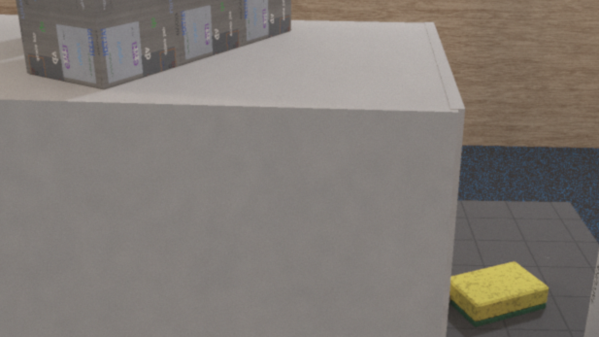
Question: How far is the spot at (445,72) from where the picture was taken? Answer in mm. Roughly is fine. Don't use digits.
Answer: three hundred eighty-two millimetres

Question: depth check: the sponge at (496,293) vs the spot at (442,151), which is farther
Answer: the sponge at (496,293)

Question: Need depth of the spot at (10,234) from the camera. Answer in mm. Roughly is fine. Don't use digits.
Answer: three hundred seventy millimetres

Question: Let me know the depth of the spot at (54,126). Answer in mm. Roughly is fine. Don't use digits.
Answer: three hundred forty-four millimetres

